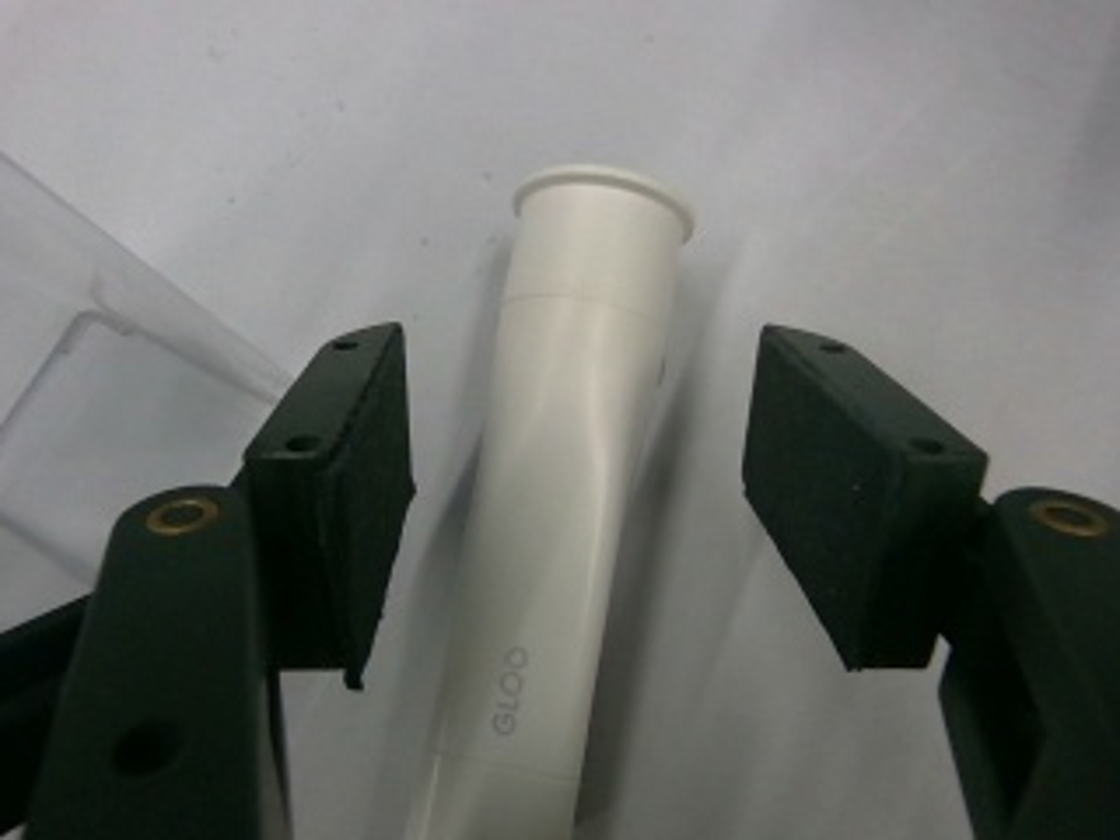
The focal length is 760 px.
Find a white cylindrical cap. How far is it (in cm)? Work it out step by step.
Position in the image: (607, 222)
Endpoints: (518, 230), (677, 251)
Size in pixels = √((677 − 518)² + (251 − 230)²) = 160 px
Real size ≈ 2.2 cm
Depth = focal length × real size / size in pixels = 760 × 2.2 / 160 = 10.5 cm
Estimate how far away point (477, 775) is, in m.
0.092
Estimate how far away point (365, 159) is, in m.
0.136
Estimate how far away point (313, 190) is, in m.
0.136
